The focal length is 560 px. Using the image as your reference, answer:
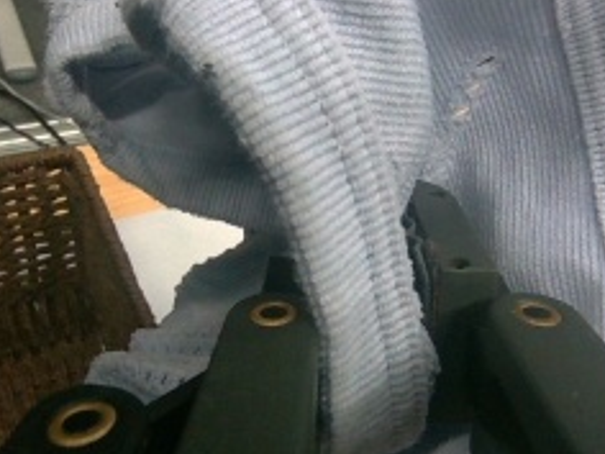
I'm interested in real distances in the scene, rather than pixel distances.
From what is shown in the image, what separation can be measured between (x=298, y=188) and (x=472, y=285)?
3.0 centimetres

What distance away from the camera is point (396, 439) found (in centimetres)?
8.4

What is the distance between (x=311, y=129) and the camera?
0.245 feet

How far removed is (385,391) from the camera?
0.08 meters

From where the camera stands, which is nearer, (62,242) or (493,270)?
(493,270)

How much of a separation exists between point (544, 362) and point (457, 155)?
0.05m

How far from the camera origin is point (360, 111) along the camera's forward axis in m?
0.08

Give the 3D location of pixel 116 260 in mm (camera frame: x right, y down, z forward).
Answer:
(-81, 14, 246)

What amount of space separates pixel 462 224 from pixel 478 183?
0.058 ft

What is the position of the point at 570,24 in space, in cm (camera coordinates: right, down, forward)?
(4.3, -3.3, 8.7)

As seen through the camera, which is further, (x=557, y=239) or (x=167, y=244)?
(x=167, y=244)

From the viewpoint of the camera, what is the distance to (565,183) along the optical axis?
94mm

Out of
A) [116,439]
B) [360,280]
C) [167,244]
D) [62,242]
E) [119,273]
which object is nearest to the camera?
[116,439]

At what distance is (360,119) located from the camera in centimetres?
7.8

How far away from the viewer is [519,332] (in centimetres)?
7.0

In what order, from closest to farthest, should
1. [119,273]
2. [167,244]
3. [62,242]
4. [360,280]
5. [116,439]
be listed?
1. [116,439]
2. [360,280]
3. [119,273]
4. [62,242]
5. [167,244]

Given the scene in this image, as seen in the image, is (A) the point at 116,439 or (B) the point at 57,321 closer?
(A) the point at 116,439

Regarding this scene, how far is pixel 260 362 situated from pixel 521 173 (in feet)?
0.20

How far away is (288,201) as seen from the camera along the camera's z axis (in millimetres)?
74

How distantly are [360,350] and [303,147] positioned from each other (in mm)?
29

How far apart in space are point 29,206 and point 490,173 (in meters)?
0.26

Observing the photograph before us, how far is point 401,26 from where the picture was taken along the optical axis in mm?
83

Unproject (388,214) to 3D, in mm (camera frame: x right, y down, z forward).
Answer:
(12, -2, 80)
